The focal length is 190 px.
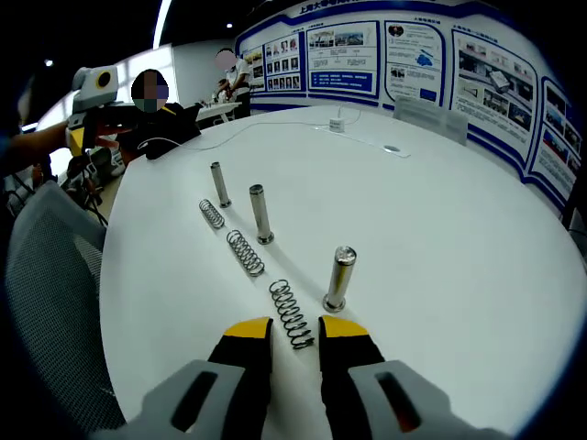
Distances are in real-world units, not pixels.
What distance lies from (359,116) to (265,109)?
11.589ft

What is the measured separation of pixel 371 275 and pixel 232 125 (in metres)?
0.756

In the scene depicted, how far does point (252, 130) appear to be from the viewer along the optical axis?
54.5 cm

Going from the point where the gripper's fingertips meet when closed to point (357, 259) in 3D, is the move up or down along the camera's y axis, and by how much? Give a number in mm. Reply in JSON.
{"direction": "up", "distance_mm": 33}

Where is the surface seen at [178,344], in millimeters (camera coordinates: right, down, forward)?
(-89, 88, 106)

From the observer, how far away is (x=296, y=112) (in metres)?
0.816

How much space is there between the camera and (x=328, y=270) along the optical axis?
158mm

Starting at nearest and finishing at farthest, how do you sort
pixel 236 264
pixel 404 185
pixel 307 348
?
pixel 307 348 → pixel 236 264 → pixel 404 185

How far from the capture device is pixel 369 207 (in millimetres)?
222

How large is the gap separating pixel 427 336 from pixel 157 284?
0.779 ft

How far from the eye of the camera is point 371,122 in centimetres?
65.1

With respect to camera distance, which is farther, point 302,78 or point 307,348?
point 302,78

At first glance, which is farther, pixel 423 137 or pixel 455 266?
pixel 423 137

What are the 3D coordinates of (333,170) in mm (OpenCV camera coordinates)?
(58, -91, 298)

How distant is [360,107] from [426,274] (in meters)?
2.484

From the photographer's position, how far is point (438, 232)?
0.186m

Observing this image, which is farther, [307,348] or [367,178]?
[367,178]

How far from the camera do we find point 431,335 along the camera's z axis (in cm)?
10.3

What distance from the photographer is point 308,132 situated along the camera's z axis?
1.612 feet

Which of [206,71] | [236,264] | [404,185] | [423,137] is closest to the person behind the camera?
[236,264]

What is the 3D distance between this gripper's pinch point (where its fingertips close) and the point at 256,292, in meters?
0.042

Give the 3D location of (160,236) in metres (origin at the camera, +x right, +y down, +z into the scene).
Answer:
(-0.169, 0.010, 0.197)

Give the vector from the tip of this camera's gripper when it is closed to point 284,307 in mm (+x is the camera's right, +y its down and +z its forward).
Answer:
(-13, -3, 9)

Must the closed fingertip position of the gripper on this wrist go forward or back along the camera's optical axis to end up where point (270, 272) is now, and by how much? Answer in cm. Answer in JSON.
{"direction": "forward", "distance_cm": 3.4}

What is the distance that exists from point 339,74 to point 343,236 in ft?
8.732

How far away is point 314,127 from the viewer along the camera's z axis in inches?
20.92

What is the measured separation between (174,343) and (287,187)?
0.742ft
